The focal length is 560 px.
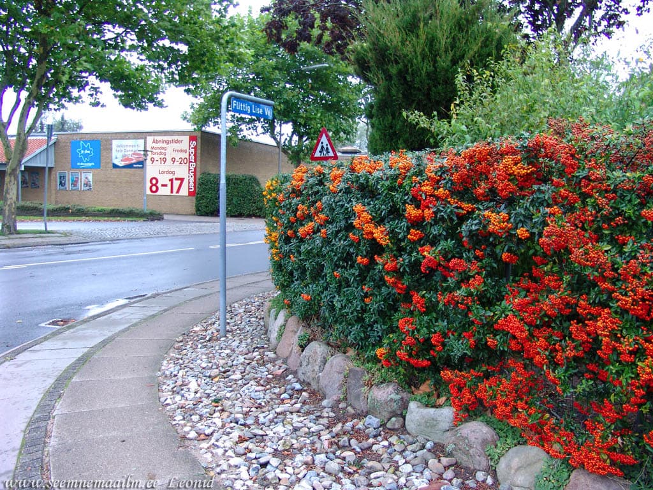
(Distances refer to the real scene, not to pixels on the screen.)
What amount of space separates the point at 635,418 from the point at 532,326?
66cm

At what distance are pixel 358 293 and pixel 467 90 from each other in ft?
10.1

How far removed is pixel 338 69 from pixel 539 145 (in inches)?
1183

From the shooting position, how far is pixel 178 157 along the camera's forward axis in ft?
115

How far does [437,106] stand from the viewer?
7391 millimetres

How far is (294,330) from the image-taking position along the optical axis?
226 inches

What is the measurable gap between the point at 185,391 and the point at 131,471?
152 cm

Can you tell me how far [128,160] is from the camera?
120 feet

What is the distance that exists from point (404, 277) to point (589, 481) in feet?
5.38

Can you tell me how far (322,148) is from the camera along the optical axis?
879 cm

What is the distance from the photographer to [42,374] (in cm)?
564

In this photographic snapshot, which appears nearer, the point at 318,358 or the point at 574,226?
the point at 574,226

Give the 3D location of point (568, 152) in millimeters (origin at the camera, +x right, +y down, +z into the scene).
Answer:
(1264, -481, 2922)

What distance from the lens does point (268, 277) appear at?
36.9ft

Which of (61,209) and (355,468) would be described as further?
(61,209)

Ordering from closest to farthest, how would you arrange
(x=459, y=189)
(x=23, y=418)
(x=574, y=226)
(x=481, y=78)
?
(x=574, y=226) < (x=459, y=189) < (x=23, y=418) < (x=481, y=78)

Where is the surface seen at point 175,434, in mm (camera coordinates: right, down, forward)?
(-1140, 1433, 4227)

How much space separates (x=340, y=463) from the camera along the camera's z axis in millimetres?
3744

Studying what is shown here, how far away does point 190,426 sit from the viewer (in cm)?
441

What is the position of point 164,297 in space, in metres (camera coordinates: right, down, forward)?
(-2.77, 0.90, 9.59)

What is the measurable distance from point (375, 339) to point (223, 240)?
10.0ft

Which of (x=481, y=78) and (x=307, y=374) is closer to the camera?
(x=307, y=374)

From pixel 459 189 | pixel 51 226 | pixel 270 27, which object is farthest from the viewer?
pixel 51 226
